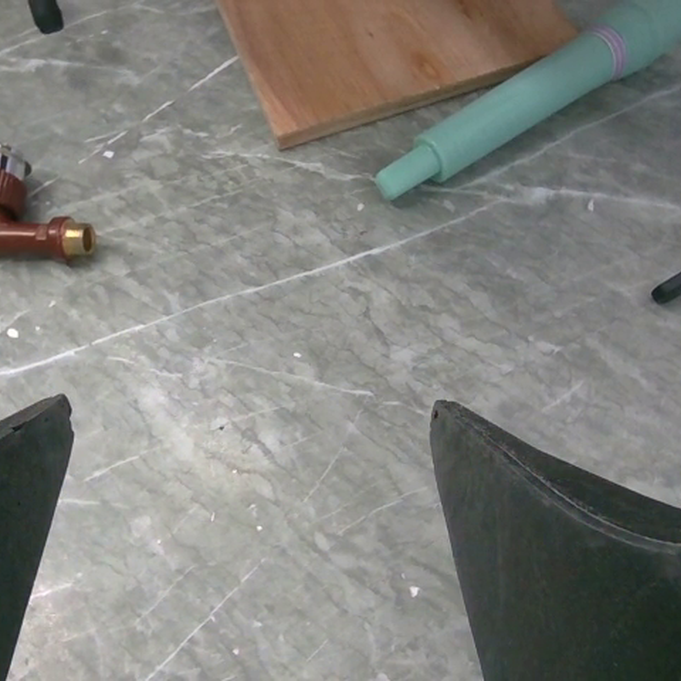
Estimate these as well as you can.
The mint-green microphone at (637, 31) — how far ahead of the fingertips along the approach axis, in inches?
12.2 in
Tell me whether the mint-green microphone at (637, 31) sits left of the fingers. (yes/no)
No
After going 20 in forward, am I still short of the wooden board at (349, 60)? (yes/no)
No
Which direction and how far sideways to align the fingertips with the wooden board at (349, 60), in inches?
2.3 in to the right
